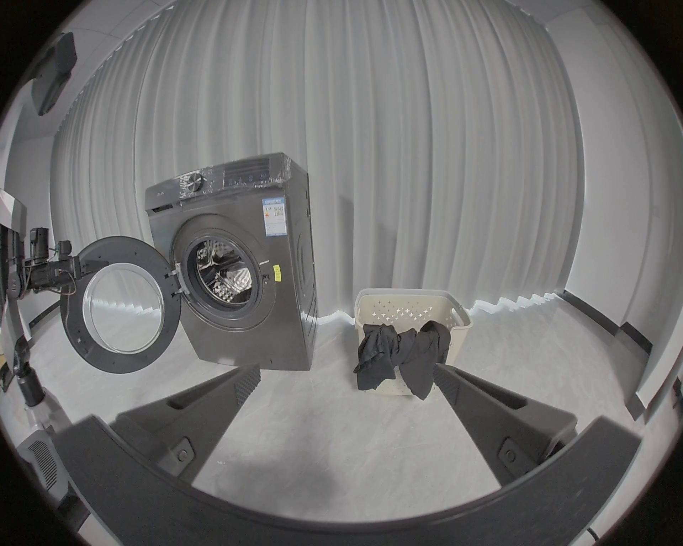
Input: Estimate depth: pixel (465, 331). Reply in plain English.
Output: Looking through the camera, pixel (465, 331) is about 0.489 metres away.
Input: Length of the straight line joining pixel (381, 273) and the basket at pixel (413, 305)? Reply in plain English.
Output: The distance of pixel (381, 273) from the basket at pixel (413, 305) is about 0.351 metres.
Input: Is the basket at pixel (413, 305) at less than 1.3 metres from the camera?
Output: yep
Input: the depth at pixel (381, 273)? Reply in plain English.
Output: Pixel (381, 273) appears at a camera distance of 1.053 metres.
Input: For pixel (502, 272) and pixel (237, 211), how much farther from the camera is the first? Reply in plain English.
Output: Pixel (502, 272) sits deeper in the scene than pixel (237, 211), by 0.512 metres.
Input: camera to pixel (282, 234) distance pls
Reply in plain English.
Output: As far as I can tell, pixel (282, 234) is 0.530 metres from the camera.
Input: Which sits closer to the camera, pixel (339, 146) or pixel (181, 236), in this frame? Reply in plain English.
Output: Looking at pixel (339, 146) and pixel (181, 236), what sits nearer the lens is pixel (181, 236).
